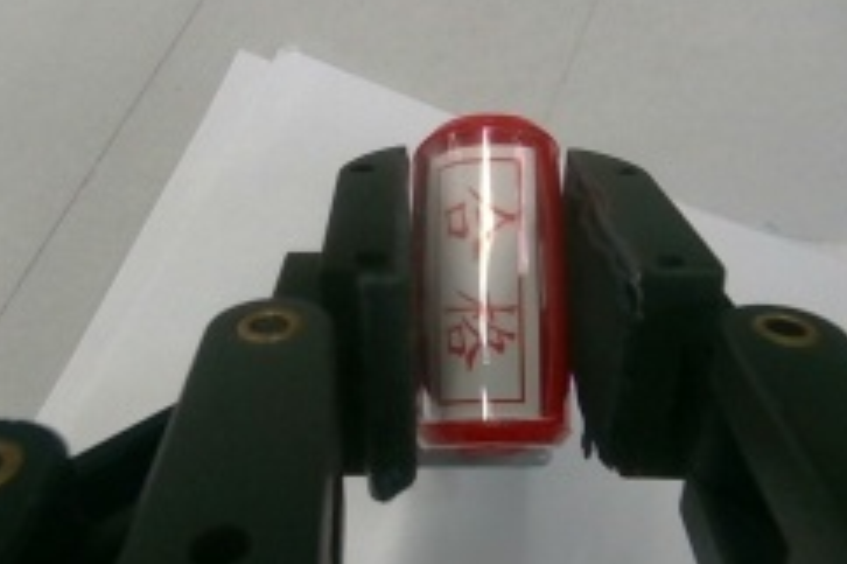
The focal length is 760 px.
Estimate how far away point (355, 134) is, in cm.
18.0
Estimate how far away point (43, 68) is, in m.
0.183
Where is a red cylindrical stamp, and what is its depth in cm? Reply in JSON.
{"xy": [488, 208], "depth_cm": 10.6}
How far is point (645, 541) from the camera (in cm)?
15.4
